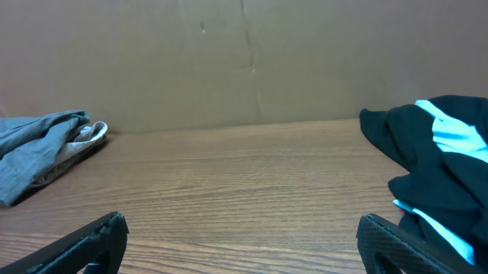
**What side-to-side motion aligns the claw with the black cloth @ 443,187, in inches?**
9.9 inches to the right

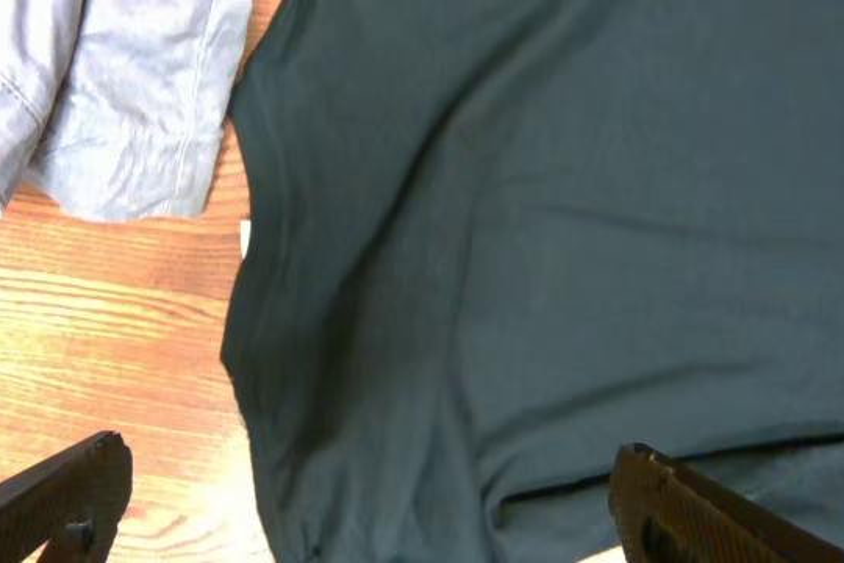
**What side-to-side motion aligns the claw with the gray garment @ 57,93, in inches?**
5.9 inches to the left

